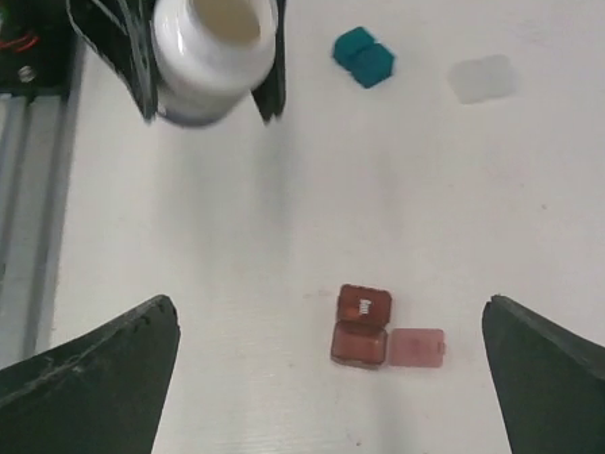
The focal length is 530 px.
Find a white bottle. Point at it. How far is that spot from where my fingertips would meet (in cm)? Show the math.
Where the fingertips would meet: pixel (331, 308), depth: about 14.9 cm
White bottle: pixel (216, 11), depth: about 19.7 cm
Ahead = object depth - fingertip depth = 19.7 - 14.9 = 4.8 cm
Right of the fingertips: about -4.4 cm
Down from the fingertips: about -10.6 cm
Total distance = sqrt(ahead^2 + right^2 + down^2) = sqrt(4.8^2 + (-4.4)^2 + (-10.6)^2) = 12.4 cm
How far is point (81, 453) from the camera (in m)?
0.093
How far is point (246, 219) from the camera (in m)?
0.438
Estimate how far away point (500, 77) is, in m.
0.544
